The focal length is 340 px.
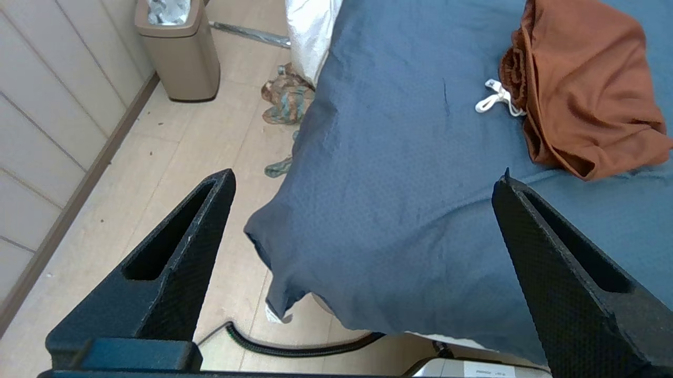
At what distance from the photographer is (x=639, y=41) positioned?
0.494 m

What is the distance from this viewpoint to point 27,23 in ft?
1.872

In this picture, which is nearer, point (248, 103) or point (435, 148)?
point (435, 148)

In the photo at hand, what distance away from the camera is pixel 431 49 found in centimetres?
51.4

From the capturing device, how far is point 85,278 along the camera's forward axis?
79.4 cm

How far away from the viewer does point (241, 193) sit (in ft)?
3.291

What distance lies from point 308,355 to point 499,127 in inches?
27.09

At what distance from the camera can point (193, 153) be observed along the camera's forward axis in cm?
100.7

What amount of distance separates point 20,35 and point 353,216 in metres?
0.640

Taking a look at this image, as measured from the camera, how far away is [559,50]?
465 millimetres

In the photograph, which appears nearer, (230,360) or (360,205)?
(360,205)

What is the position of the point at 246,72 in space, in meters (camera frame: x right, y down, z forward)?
(-0.327, -0.438, 1.214)

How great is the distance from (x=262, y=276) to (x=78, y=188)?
19.21 inches

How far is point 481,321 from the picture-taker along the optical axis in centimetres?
40.2

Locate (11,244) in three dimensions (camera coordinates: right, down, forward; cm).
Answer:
(-62.9, 9.5, 64.9)

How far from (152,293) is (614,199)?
0.516 m

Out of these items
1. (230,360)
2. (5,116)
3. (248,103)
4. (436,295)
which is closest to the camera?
(436,295)

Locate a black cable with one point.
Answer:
[294,352]
